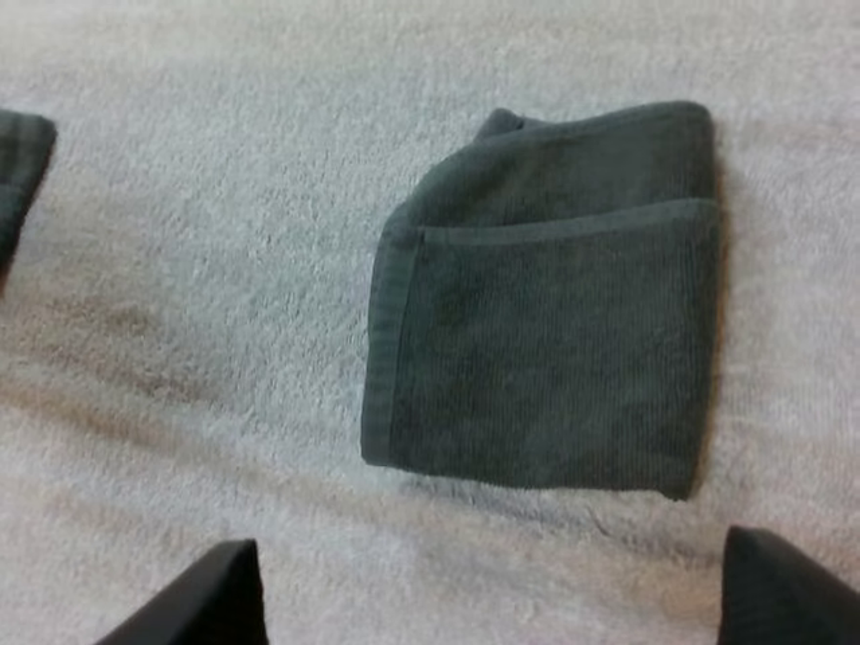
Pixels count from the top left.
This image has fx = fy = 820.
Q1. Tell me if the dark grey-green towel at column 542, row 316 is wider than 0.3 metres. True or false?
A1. false

